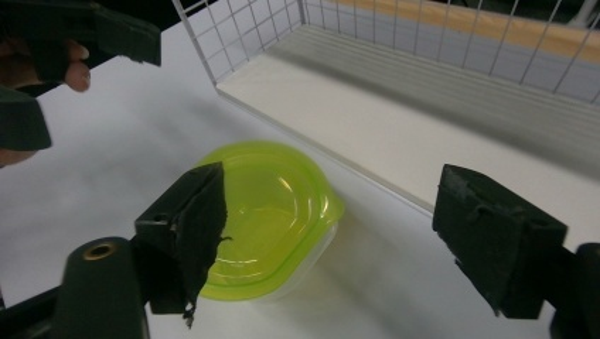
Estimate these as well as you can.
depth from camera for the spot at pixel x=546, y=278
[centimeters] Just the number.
6.7
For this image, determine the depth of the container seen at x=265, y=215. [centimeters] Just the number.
23.9
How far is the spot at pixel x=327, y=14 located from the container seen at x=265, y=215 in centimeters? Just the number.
31.5
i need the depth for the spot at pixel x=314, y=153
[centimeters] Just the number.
28.0
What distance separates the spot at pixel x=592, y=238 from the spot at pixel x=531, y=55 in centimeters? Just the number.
19.5
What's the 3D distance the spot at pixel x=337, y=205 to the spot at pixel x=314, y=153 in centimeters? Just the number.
11.3
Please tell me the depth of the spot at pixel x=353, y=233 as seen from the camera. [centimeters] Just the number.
22.5
